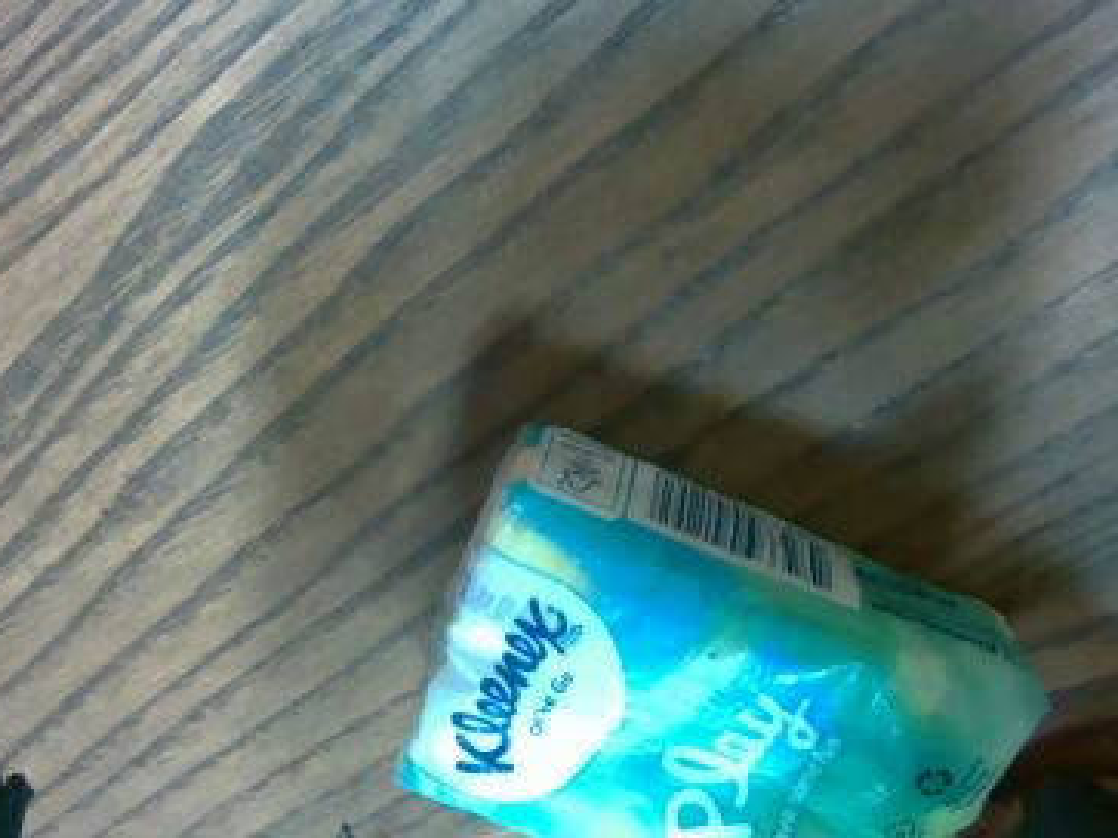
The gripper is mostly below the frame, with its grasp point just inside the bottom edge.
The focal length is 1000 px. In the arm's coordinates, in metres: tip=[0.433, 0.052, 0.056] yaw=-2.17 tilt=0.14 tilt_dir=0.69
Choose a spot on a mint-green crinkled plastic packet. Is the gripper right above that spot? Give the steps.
Mint-green crinkled plastic packet: pixel (725, 707)
Going straight down, the gripper lands at: (578, 626)
Gap right in the picture ~ 0.019 m
Gap up in the picture ~ -0.010 m
Picture right, in the arm's axes = (cos(yaw), sin(yaw)) = (cos(-2.17), sin(-2.17)) = (-0.564, -0.826)
Picture up, in the arm's axes = (-sin(yaw), cos(yaw)) = (0.826, -0.564)
Move = gap right * picture right + gap up * picture up = 0.019 * (-0.564, -0.826) + (-0.010) * (0.826, -0.564) = (-0.019, -0.010) m
New position = tip + move = (0.433, 0.052) + (-0.019, -0.010) = (0.414, 0.042) m
Length of the move = sqrt((-0.019)**2 + (-0.010)**2) = 0.021 m
Lined up (within 0.02 m)? 0.021 >= 0.02, so no
